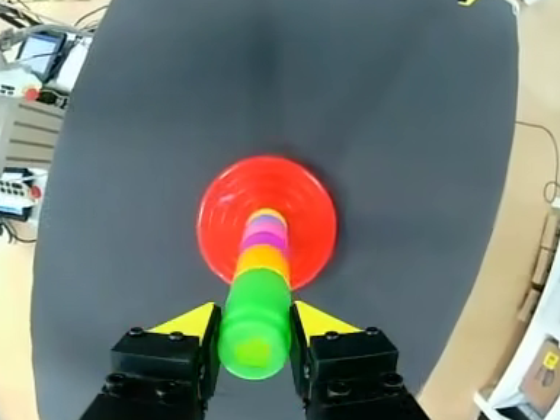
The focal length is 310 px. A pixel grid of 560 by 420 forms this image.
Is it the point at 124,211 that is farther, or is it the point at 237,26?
the point at 124,211

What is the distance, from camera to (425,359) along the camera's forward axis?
0.407 metres

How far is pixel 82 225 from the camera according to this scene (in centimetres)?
39.3

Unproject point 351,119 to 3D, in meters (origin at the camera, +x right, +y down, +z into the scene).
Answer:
(0.092, -0.115, 0.375)

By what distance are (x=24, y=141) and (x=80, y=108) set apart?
0.293 metres

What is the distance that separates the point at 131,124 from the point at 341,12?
333 millimetres

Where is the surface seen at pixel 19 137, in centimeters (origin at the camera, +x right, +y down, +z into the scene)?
(-56.4, -15.1, 47.6)

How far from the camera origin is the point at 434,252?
391 mm

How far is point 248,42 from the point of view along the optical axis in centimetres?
36.6

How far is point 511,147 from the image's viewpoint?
0.376 meters

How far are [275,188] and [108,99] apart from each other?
10.88 inches

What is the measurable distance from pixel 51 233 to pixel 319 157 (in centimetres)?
42.9

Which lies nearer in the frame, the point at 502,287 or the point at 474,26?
the point at 474,26

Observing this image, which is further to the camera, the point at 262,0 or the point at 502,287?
the point at 502,287

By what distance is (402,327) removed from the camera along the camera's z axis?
1.318 feet

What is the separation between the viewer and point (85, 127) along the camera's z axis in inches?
14.89

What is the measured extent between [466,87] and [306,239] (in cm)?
32.4

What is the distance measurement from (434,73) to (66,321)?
70.5 centimetres

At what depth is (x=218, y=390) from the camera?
16.31 inches

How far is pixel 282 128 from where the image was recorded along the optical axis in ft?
1.238

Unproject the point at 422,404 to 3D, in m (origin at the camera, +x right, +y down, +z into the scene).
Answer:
(0.715, 0.974, 1.183)
